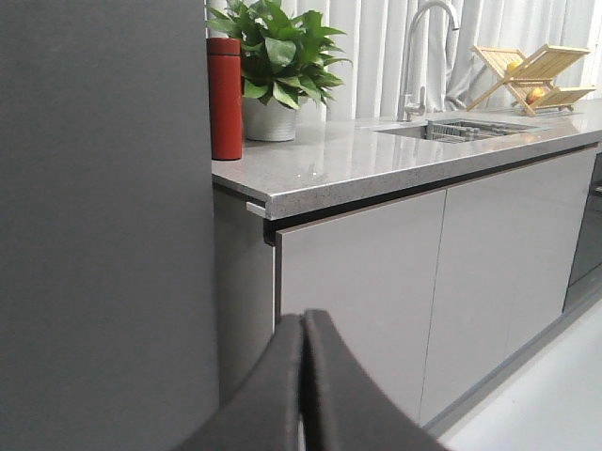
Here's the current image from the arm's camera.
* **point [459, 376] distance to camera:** 145.3 cm
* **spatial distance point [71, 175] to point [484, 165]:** 95.2 cm
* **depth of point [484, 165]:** 115.5 cm
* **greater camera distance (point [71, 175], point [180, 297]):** Point [180, 297]
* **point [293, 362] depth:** 8.7 cm
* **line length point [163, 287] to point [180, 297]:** 3.7 cm
